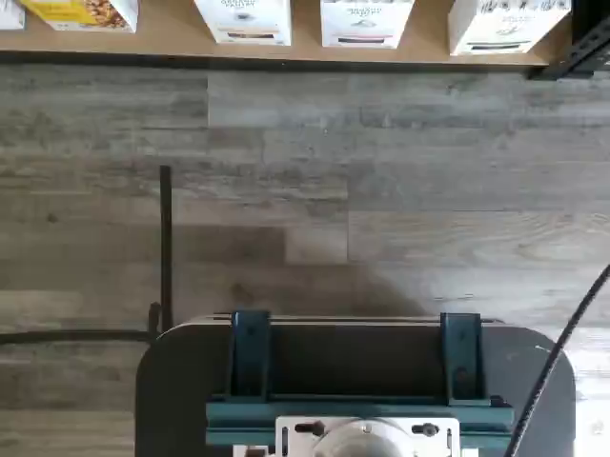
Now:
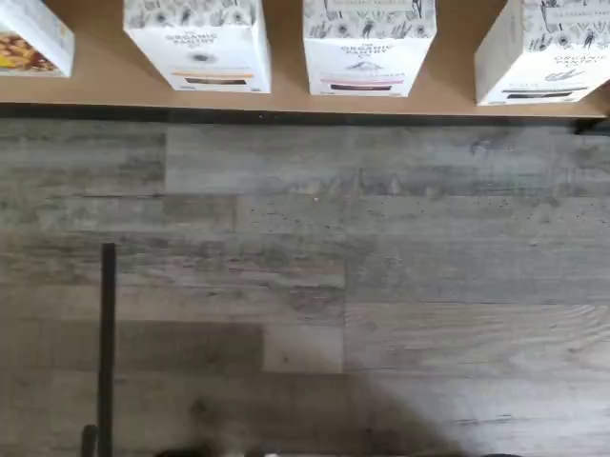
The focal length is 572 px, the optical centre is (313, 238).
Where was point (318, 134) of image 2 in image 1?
[328, 79]
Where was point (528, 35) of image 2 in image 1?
[480, 0]
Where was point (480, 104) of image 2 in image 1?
[452, 54]
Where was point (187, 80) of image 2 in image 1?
[228, 34]
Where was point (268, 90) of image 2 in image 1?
[289, 43]
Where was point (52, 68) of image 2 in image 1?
[124, 24]
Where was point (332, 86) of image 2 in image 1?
[339, 39]
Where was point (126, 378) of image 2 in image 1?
[181, 268]
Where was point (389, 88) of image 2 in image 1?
[382, 41]
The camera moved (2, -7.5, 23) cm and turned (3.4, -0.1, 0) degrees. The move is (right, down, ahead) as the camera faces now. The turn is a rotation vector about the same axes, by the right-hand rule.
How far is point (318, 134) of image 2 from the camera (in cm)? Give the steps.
Match in image 1: (328, 79)
Lens distortion: small
With the camera's turn undone = (328, 79) rotated by (-3.4, 0.1, 0) degrees = (329, 115)
Disparity in y = 115 - 134 = -19 px
Pixels from centre = 115 - 238 = -123 px
Depth = (focal length × move down - pixels from centre × move ahead) / disparity = (572 × (-7.5) - (-123) × 23) / (-19) = (-4290 - (-2829)) / (-19) = -1461 / (-19) = 76.9 cm
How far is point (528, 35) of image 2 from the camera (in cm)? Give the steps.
Match in image 1: (480, 0)
Lens distortion: small
With the camera's turn undone = (480, 0) rotated by (-3.4, 0.1, 0) degrees = (477, 39)
Disparity in x = 477 - 528 = -51 px
Pixels from centre = 477 - 313 = 164 px
Depth = (focal length × move right - pixels from centre × move ahead) / disparity = (572 × 2 - 164 × 23) / (-51) = (1144 - 3772) / (-51) = -2628 / (-51) = 51.5 cm
